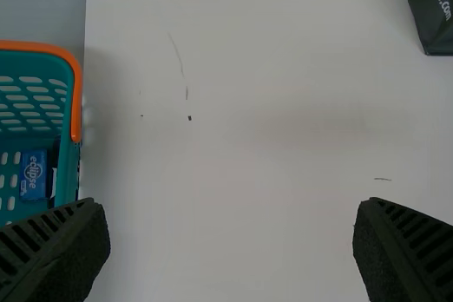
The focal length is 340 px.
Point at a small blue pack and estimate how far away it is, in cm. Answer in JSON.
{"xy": [34, 159], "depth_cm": 49.4}
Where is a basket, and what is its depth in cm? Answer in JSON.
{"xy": [28, 81], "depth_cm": 41.5}
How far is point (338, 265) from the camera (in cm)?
39.0
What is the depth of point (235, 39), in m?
0.47
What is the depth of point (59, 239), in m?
0.09
